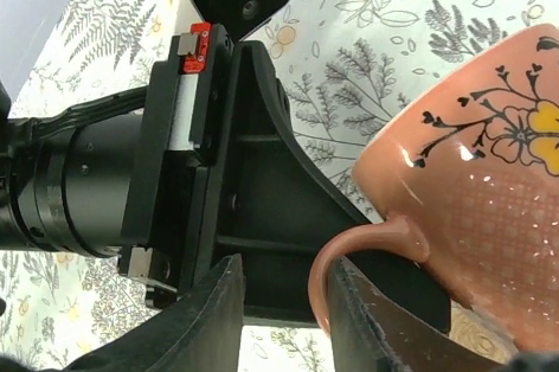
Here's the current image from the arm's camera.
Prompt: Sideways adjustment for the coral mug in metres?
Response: 0.060 m to the right.

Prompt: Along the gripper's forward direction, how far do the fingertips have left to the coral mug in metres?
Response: 0.007 m.

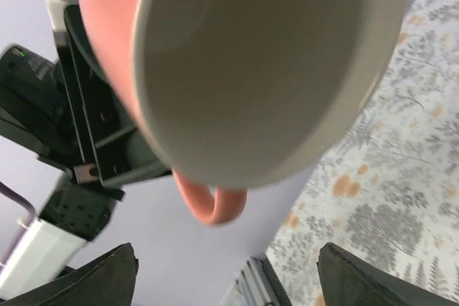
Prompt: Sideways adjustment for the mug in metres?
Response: 0.007 m to the right.

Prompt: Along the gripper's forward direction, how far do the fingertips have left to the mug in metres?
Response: 0.048 m.

